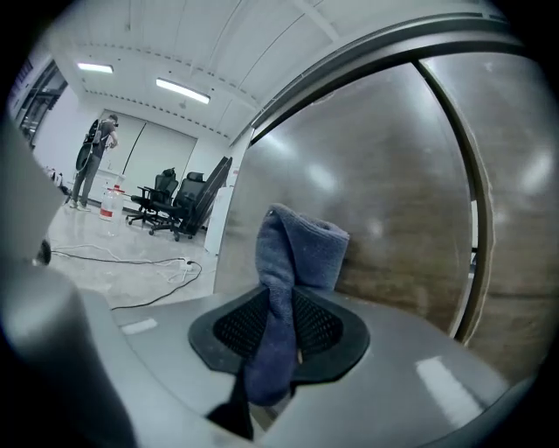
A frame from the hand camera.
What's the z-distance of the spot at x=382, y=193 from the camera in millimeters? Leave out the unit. 75
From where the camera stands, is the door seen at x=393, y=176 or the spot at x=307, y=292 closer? door seen at x=393, y=176
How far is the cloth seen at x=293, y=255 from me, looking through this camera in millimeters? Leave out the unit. 104
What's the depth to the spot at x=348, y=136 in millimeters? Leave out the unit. 101
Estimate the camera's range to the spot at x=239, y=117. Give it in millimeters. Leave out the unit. 2426
